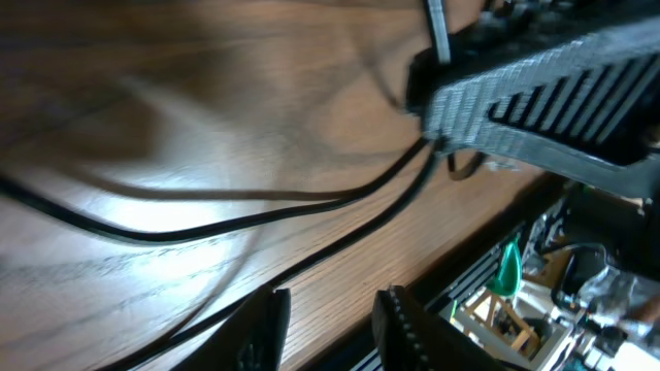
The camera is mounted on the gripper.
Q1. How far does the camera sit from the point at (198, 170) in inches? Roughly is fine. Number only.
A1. 5

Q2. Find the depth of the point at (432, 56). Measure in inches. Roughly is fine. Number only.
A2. 3

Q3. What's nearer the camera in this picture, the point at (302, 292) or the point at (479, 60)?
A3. point at (479, 60)

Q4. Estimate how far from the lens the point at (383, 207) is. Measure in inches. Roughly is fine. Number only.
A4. 8

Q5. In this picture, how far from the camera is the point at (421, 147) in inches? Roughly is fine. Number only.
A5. 8

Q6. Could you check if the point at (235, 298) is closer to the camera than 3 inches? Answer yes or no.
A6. no

